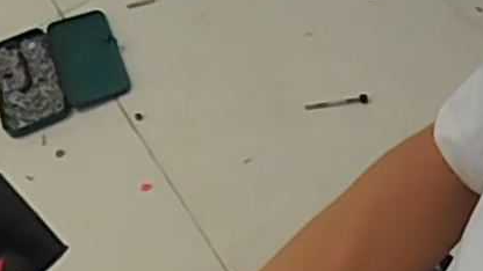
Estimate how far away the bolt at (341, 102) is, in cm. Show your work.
Opposite edges: (304, 105), (369, 98)
Physical size ≈ 11.9 cm
Size in the image = √((369 - 304)² + (105 - 98)²) = 65 px
Focal length ≈ 710 px
Depth = focal length · physical size / size in the image = 710 · 11.9 / 65 = 130.0 cm
